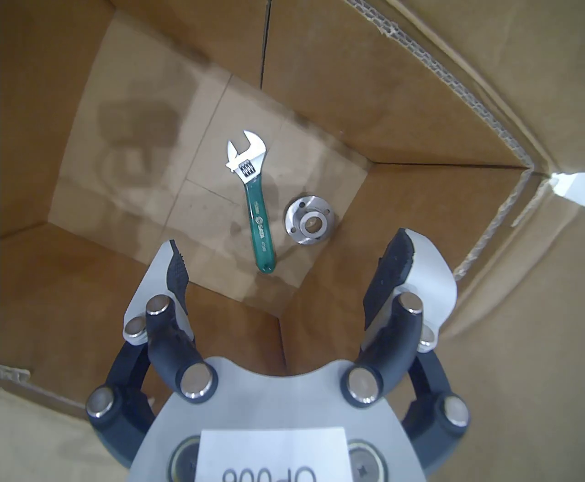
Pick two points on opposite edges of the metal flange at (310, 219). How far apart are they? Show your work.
Actual size ≈ 5.7 cm
Edge pixels: (285, 223), (334, 216)
Size in the image = √((334 − 285)² + (223 − 216)²) = 49 px
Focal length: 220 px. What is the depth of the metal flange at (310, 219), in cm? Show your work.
Distance from the camera = focal length × actual size / size in the image = 220 × 5.7 / 49 = 25.6 cm
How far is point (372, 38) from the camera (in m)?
0.07
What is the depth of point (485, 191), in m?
0.11
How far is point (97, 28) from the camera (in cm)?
17.0
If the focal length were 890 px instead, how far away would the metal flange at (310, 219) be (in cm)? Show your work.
Distance from the camera = focal length × actual size / size in the image = 890 × 5.7 / 49 = 103.5 cm
